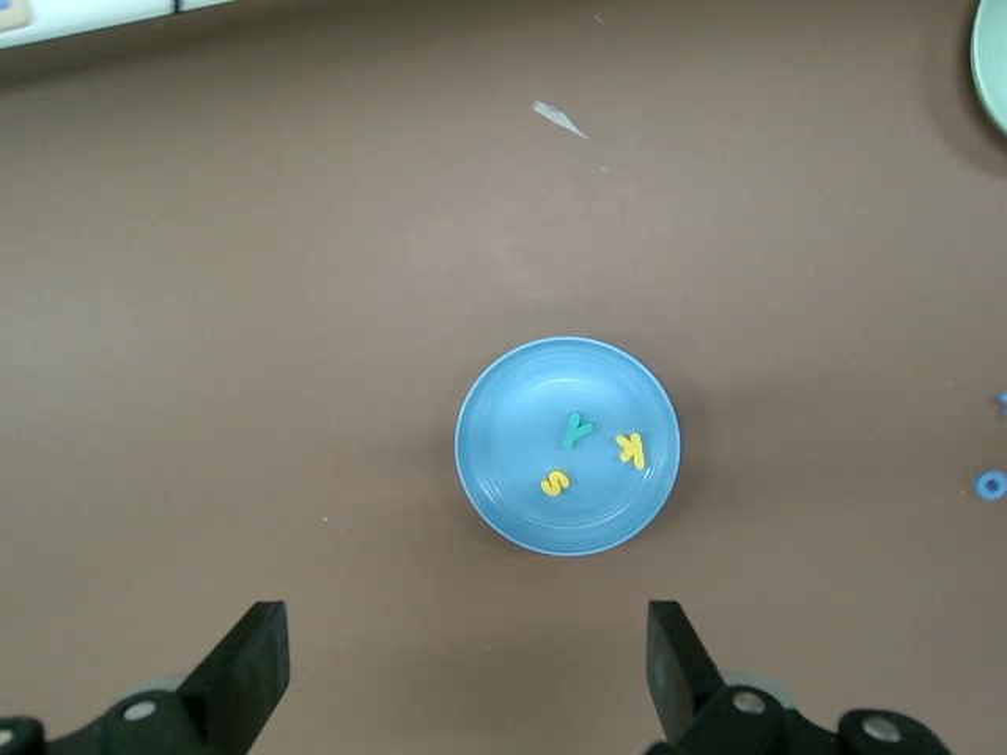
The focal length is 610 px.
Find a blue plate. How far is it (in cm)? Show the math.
Position in the image: (568, 444)
Opposite edges: (455, 445), (678, 445)
Span in the image = 678 - 455 = 223 px
Real span: about 19.6 cm
Distance = focal length * real span / span in the image = 610 * 19.6 / 223 = 53.6 cm
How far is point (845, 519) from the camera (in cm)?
54.8
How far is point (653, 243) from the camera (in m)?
0.54
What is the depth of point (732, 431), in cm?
54.7
